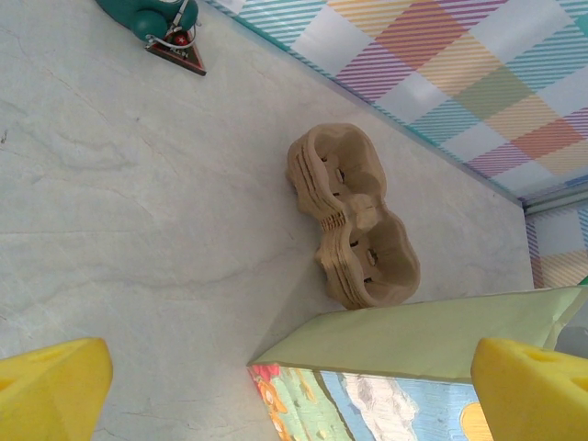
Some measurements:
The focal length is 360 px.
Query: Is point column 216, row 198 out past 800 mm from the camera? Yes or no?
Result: no
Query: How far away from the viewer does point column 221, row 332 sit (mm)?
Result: 357 mm
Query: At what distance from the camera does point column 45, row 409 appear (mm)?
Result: 70 mm
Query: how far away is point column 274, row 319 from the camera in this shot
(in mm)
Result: 393 mm
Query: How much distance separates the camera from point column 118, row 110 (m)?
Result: 0.362 m
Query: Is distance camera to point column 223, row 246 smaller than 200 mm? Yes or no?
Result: no
